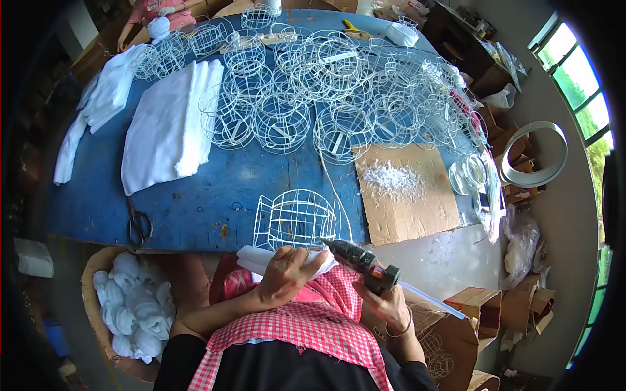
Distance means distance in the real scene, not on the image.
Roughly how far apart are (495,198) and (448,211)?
0.267 meters

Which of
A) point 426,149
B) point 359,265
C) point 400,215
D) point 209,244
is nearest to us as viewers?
point 359,265

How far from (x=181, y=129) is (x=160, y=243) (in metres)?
0.298

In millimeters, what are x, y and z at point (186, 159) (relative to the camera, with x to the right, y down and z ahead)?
(-299, -93, 411)

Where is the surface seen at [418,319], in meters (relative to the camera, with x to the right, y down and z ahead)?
(0.364, 0.408, 0.517)

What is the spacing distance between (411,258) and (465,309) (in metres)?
0.518

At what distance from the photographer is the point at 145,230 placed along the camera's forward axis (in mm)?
395

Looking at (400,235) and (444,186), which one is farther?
(444,186)

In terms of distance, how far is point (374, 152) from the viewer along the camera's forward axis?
513 mm

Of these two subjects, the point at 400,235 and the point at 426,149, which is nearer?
the point at 400,235

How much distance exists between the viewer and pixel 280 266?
28.6cm

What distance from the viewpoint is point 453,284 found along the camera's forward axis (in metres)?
1.100

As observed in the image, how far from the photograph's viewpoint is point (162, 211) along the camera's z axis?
0.422 m

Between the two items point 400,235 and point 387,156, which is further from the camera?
point 387,156

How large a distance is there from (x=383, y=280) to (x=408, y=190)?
1.100 ft

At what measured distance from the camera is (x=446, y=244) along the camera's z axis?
115.4 cm

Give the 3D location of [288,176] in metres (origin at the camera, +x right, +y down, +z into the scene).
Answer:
(-0.055, -0.054, 0.481)

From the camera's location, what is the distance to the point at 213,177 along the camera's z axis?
0.463m

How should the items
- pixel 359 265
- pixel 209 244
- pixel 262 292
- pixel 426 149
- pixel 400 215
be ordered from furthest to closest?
pixel 426 149 > pixel 400 215 > pixel 209 244 > pixel 262 292 > pixel 359 265

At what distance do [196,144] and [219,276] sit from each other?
1.146 feet

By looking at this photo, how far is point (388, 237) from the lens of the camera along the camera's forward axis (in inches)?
17.75

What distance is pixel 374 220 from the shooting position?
0.463 metres

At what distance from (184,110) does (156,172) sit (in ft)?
0.585
